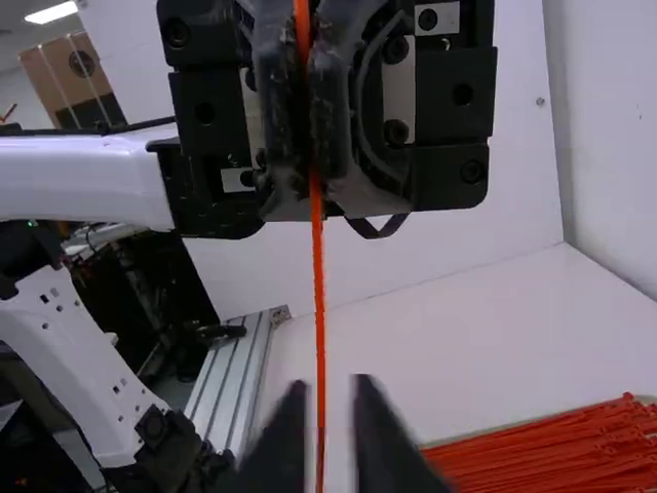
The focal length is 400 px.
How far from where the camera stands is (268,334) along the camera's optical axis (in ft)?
2.717

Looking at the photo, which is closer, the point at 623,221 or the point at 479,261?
the point at 623,221

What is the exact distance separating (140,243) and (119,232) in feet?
0.414

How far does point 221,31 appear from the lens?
0.113m

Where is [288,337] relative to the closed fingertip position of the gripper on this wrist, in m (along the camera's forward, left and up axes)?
(0.739, 0.085, -0.143)

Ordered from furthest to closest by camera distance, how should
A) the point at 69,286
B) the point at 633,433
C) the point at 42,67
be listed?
the point at 42,67 → the point at 633,433 → the point at 69,286

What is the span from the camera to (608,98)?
2.121 ft

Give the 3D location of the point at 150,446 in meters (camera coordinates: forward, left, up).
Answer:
(0.385, 0.173, -0.188)

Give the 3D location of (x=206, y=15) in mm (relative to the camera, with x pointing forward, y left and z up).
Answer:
(112, 35, 66)

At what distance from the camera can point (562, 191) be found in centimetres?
81.7

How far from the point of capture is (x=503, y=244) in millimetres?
849

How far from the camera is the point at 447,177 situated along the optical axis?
0.399 feet

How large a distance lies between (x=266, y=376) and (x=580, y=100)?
754 millimetres

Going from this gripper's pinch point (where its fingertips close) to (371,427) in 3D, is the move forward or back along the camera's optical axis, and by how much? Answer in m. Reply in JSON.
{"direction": "back", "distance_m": 0.027}

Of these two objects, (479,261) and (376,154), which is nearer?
(376,154)

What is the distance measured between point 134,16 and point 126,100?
0.134 meters

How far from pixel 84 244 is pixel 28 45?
2.005 metres

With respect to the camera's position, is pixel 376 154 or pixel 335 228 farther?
pixel 335 228

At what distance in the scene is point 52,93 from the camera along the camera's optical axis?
7.101 feet

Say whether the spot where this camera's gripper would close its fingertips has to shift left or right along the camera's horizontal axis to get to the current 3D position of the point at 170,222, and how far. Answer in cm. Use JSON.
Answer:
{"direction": "left", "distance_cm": 9.2}

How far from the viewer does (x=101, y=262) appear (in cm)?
191.2

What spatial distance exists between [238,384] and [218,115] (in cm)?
63.4

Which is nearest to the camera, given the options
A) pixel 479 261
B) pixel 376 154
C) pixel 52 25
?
pixel 376 154

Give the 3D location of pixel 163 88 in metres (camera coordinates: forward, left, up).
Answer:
(0.695, 0.289, 0.282)

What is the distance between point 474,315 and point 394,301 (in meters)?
0.172

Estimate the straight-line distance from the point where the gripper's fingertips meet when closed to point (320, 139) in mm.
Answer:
63

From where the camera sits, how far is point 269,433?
67 millimetres
